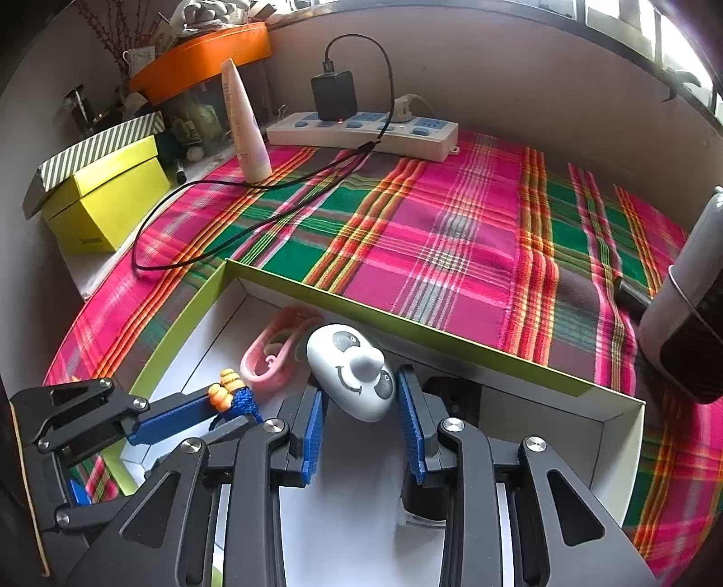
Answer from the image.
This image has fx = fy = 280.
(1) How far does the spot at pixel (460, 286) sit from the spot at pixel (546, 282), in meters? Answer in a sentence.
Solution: Taking depth into account, the spot at pixel (546, 282) and the spot at pixel (460, 286) are 0.06 meters apart.
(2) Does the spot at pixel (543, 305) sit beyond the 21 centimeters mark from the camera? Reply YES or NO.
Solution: NO
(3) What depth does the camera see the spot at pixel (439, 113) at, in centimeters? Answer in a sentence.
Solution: The distance from the camera to the spot at pixel (439, 113) is 34 centimeters.
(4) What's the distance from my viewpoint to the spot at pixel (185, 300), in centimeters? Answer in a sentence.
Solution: The range from the camera to the spot at pixel (185, 300) is 19 centimeters.
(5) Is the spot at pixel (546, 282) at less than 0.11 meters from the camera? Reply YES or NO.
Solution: NO
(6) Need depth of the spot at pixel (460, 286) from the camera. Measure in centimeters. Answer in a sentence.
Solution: From the lens, the spot at pixel (460, 286) is about 16 centimeters away.
